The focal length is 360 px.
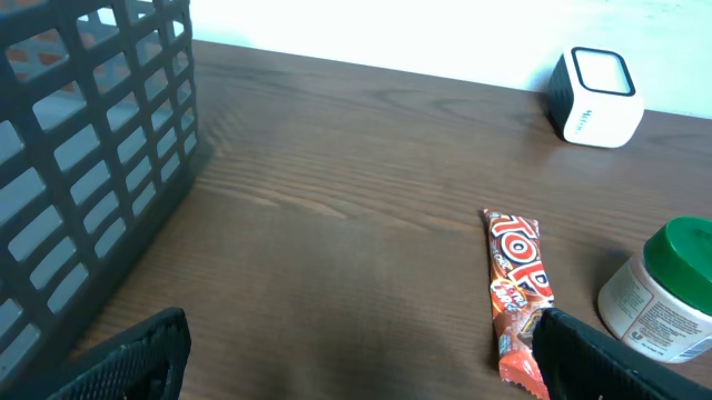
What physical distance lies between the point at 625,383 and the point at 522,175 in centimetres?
36.8

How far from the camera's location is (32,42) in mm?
140

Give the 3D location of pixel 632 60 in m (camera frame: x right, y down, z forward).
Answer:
(0.400, -0.205, 0.523)

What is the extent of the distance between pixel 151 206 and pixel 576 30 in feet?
1.894

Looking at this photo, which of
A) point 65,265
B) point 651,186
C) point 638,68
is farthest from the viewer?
point 638,68

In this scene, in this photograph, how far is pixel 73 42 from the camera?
0.155 m

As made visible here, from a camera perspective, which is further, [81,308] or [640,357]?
[81,308]

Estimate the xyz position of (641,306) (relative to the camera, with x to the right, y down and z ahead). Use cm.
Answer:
(18.7, 7.0, 23.7)

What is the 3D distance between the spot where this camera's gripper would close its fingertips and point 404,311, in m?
0.175

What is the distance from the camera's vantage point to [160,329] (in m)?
0.084

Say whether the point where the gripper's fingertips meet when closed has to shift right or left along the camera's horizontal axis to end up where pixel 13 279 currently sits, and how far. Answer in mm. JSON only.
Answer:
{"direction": "left", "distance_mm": 146}

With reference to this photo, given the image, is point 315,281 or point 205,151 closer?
point 315,281

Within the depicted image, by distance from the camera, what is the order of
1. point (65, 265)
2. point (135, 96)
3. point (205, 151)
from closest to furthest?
point (65, 265) < point (135, 96) < point (205, 151)

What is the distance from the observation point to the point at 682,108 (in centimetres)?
55.7

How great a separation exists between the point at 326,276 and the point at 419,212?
113 millimetres

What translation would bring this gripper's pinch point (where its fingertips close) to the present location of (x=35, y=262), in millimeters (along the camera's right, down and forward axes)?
(-145, -6, 66)

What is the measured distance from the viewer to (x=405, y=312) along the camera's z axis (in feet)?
0.852

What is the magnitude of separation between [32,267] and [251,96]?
13.79 inches

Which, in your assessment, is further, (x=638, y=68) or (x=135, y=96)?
(x=638, y=68)

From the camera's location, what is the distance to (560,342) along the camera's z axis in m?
0.082

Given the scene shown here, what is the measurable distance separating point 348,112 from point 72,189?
1.081 ft

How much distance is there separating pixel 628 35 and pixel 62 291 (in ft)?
2.233

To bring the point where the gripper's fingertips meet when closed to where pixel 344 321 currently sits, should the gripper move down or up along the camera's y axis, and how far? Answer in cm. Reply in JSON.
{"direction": "down", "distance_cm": 5.0}

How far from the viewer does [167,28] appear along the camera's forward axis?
0.224m

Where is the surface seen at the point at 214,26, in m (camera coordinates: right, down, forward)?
(-0.233, -0.281, 0.577)

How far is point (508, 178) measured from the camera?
393 millimetres

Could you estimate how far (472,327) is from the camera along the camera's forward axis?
0.257 metres
